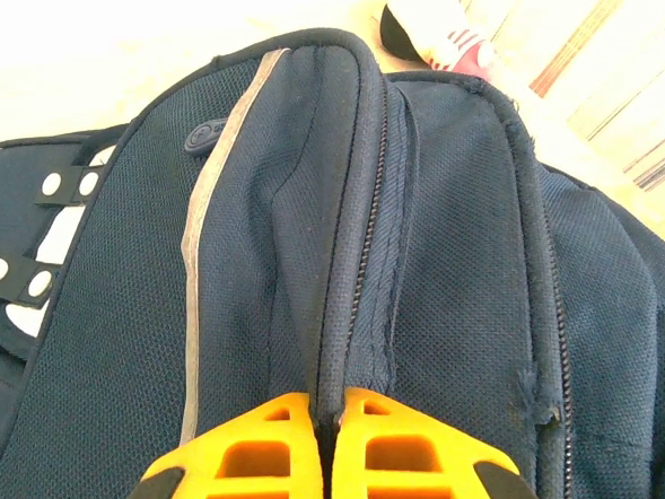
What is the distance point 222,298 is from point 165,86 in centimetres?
43.5

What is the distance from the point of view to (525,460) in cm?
9.4

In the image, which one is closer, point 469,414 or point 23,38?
point 469,414

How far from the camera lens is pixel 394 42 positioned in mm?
609

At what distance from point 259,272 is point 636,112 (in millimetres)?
747

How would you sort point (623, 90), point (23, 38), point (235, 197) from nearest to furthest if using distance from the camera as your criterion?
point (235, 197) < point (23, 38) < point (623, 90)

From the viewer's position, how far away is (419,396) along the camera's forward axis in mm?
107

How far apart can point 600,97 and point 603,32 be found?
0.093 meters

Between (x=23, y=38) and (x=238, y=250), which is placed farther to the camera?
(x=23, y=38)

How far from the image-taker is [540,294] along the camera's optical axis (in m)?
0.105

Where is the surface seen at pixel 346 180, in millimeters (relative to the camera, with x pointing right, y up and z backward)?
(3, 16, -99)

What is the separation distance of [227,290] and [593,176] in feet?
2.115

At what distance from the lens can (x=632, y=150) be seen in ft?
2.262

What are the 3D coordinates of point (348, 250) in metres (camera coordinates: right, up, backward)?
(0.003, 0.000, -0.092)

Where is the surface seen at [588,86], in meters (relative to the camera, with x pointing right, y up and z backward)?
(0.402, 0.256, -0.701)

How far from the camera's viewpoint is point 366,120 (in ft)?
0.341

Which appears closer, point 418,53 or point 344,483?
point 344,483

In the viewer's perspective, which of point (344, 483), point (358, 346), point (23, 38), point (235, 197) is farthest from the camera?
point (23, 38)

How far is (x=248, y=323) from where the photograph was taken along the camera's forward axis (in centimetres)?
12.4

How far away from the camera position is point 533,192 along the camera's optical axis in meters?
0.116

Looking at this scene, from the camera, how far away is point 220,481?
59 mm

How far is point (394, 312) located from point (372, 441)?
45 millimetres

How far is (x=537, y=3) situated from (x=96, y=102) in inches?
26.34
